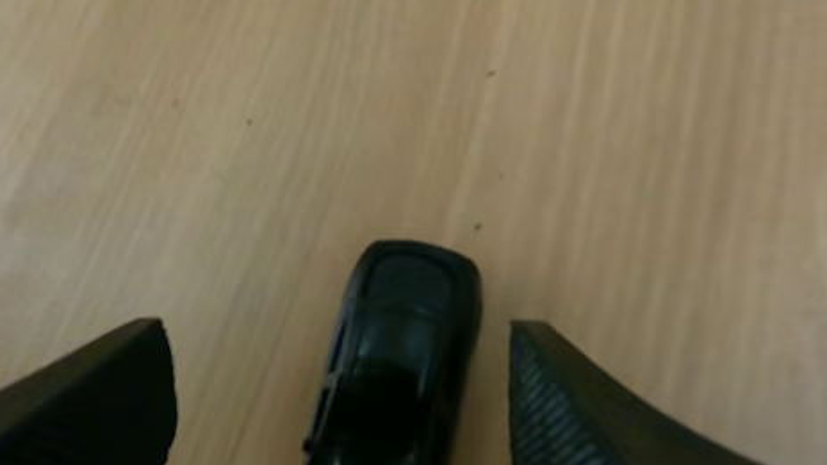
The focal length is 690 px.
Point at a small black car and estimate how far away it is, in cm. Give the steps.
Pixel: (387, 432)
Endpoints: (317, 402), (453, 431)
Size in the image = √((453 − 317)² + (431 − 402)²) = 139 px
Actual size ≈ 2.6 cm
Distance = focal length × actual size ÷ size in the image = 690 × 2.6 ÷ 139 = 12.9 cm
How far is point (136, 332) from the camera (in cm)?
10.6
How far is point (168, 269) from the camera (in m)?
0.160
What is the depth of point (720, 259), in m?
0.149
